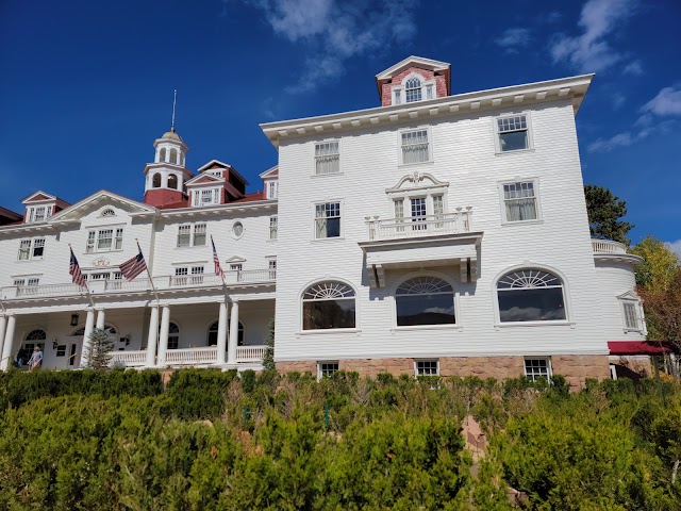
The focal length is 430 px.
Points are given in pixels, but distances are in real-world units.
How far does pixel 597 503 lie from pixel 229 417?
6.18 metres

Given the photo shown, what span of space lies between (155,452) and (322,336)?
14587 millimetres

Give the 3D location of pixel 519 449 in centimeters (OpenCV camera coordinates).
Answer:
(225, 244, 538)

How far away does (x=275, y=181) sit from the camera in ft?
101

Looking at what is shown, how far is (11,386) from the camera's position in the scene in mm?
14789

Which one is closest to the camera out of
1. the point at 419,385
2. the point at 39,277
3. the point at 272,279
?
the point at 419,385

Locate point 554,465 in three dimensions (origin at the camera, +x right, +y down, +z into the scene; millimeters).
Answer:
(2512, 2462, 5023)

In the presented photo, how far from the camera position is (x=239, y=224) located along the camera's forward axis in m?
29.5

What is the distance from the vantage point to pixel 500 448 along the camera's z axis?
5504 millimetres

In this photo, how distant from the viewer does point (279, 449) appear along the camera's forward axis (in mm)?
5090

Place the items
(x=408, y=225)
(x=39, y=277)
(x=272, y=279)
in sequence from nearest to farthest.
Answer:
(x=408, y=225) < (x=272, y=279) < (x=39, y=277)

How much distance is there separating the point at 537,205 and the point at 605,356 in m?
6.64

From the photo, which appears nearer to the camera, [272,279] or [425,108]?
[425,108]

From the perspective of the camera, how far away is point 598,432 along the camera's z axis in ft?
17.1

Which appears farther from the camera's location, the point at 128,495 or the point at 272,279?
the point at 272,279

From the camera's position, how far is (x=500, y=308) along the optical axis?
59.6 feet

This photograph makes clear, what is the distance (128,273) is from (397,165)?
15788 millimetres

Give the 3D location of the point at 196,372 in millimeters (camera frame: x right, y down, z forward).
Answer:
(-5033, 4067, 14969)

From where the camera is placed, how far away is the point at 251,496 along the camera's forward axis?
462 centimetres

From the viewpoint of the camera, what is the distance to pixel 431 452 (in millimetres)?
5102

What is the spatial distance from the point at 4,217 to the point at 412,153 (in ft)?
114

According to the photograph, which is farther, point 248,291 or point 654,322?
point 654,322

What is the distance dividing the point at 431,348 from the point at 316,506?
14401 mm
